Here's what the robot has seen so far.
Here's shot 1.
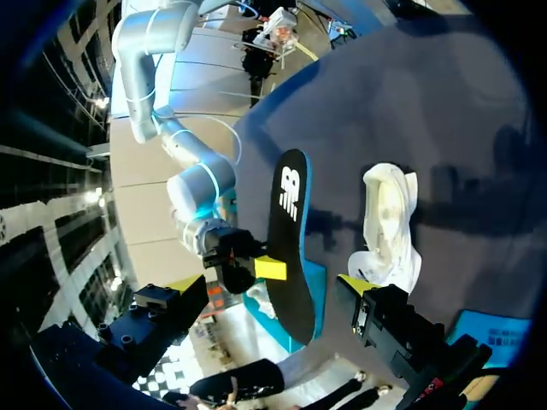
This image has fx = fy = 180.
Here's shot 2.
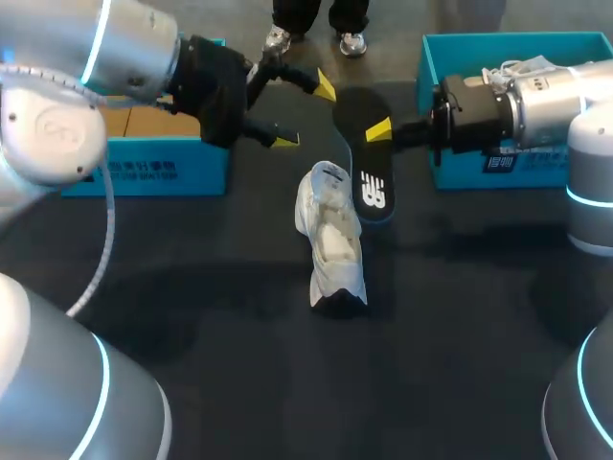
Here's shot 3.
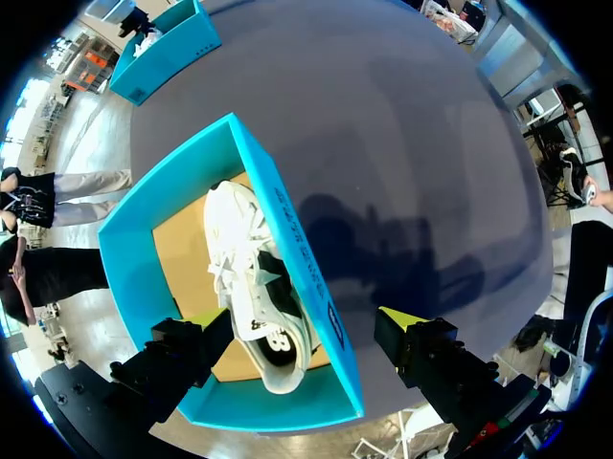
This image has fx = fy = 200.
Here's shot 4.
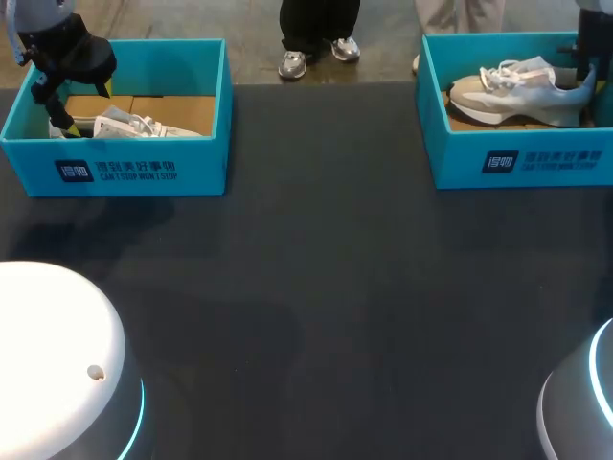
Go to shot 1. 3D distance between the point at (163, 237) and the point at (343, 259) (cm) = 221.3
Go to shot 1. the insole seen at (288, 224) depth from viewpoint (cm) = 19.6
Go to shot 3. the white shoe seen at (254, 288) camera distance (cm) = 21.3
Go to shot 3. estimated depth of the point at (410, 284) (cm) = 28.8
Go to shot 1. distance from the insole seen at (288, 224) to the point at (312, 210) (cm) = 34.9
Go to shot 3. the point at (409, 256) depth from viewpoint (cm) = 28.8
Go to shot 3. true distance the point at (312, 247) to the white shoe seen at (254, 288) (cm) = 11.8
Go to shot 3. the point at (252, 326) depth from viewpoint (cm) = 20.3
